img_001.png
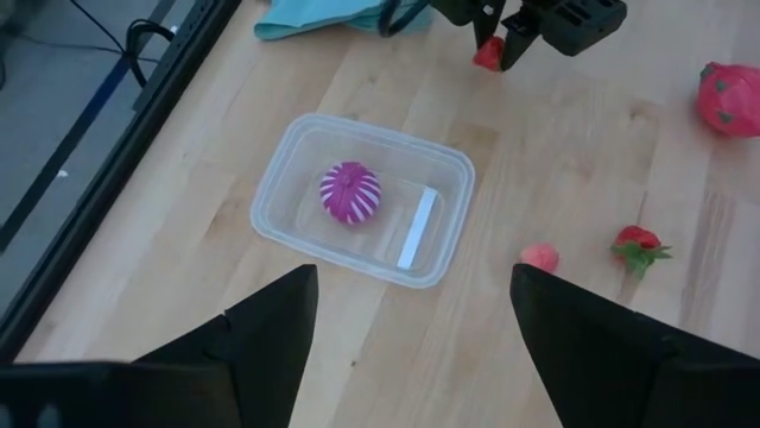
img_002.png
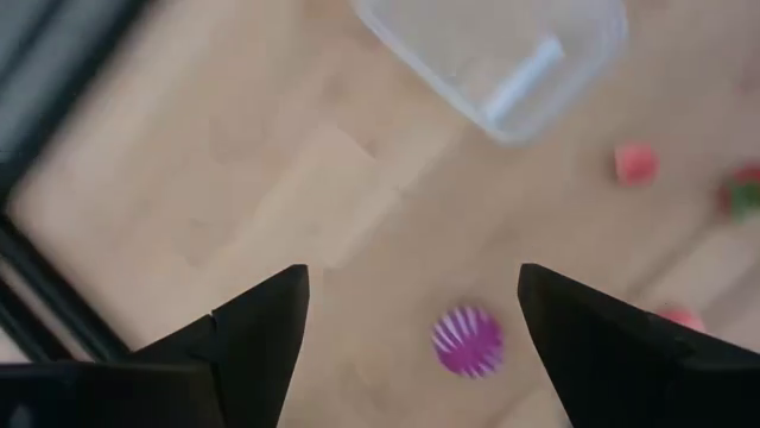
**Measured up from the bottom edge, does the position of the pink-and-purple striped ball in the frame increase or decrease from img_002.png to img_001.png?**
Increase

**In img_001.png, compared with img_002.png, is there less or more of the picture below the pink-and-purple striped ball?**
More

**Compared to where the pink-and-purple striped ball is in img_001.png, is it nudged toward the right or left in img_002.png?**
Right

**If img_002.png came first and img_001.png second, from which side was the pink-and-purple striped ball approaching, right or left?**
Right

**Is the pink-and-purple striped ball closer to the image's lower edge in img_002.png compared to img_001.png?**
Yes

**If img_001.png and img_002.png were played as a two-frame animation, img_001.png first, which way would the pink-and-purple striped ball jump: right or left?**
Right

